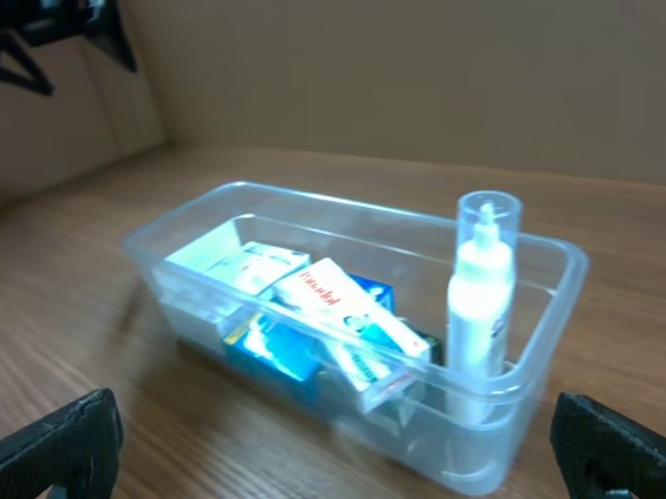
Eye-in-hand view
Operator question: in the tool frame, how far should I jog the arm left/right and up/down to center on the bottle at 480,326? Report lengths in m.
The sideways and vertical offset from the gripper's axis to the bottle at 480,326 is 0.067 m to the right and 0.061 m down.
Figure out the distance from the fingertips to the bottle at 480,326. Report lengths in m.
The fingertips are 0.151 m from the bottle at 480,326.
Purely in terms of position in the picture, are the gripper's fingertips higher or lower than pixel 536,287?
The gripper's fingertips are lower in the picture.
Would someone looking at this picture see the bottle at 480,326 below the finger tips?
No.
